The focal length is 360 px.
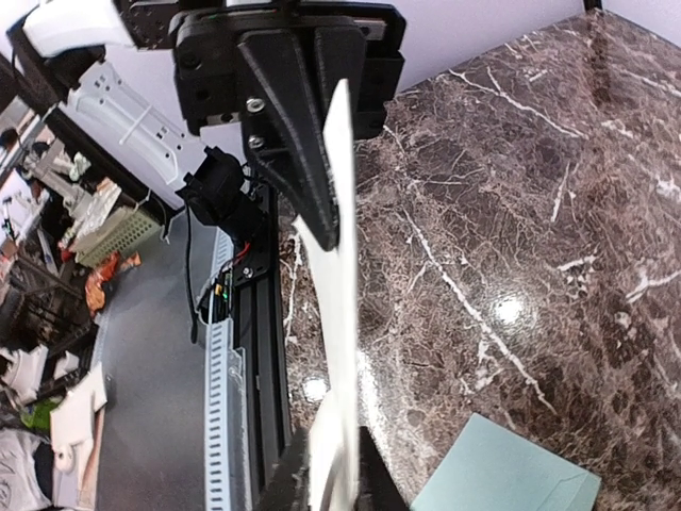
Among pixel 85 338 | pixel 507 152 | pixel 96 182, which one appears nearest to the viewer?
pixel 507 152

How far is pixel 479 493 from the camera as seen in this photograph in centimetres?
22.6

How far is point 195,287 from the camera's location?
558mm

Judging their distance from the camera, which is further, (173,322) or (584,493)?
(173,322)

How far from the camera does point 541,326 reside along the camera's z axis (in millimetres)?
275

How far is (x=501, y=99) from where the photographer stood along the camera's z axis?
1.458 ft

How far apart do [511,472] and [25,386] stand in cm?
103.2

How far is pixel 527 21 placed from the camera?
1.675 feet

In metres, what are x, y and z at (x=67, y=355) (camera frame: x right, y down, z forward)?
(-0.605, 0.227, 0.668)

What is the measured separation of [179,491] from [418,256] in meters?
0.40

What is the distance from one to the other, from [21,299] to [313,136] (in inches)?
113.25

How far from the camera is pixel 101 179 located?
108.2 cm

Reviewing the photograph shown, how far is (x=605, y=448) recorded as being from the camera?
0.19m

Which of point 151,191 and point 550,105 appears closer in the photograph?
point 550,105

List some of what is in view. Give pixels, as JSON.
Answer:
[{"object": "letter", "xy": [341, 267]}]

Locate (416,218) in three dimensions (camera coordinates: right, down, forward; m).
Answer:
(0.099, -0.043, 0.411)

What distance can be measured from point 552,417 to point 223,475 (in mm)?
334

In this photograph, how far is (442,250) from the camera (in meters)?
0.37
